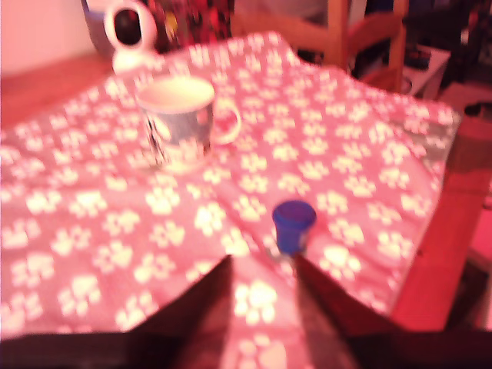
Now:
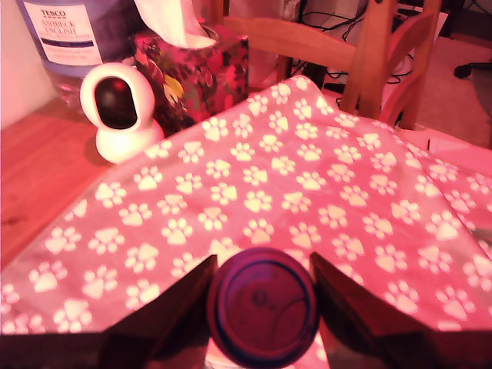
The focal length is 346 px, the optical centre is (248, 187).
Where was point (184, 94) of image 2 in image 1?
[178, 28]
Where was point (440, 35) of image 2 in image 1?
[453, 79]
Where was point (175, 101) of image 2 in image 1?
[172, 37]
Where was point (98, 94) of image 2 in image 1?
[117, 19]
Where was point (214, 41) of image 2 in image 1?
out of view
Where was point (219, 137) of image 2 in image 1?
[202, 64]
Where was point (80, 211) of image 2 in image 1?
[93, 97]
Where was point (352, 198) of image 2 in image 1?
[297, 103]
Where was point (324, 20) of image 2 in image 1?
hidden
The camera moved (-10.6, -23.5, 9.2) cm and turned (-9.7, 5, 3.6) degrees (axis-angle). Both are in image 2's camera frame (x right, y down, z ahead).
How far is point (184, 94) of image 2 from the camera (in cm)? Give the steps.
Same point in image 1: (178, 28)
Lens distortion: small
Corrected for the turn = (178, 28) rotated by (9.7, -5, -3.6) degrees = (124, -48)
Shift in y = -48 - 94 = -142 px
Pixels from centre = -48 - 187 = -235 px
Depth = (focal length * move down - pixels from centre * move ahead) / shift = (346 * (-23.5) - (-235) * 9.2) / (-142) = (-8131 - (-2162)) / (-142) = -5969 / (-142) = 42.0 cm
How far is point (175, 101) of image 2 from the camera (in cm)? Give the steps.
Same point in image 1: (172, 37)
Lens distortion: small
Corrected for the turn = (172, 37) rotated by (9.7, -5, -3.6) degrees = (118, -37)
Shift in y = -37 - 101 = -138 px
Pixels from centre = -37 - 187 = -224 px
Depth = (focal length * move down - pixels from centre * move ahead) / shift = (346 * (-23.5) - (-224) * 9.2) / (-138) = (-8131 - (-2060.8)) / (-138) = -6070.2 / (-138) = 44.0 cm
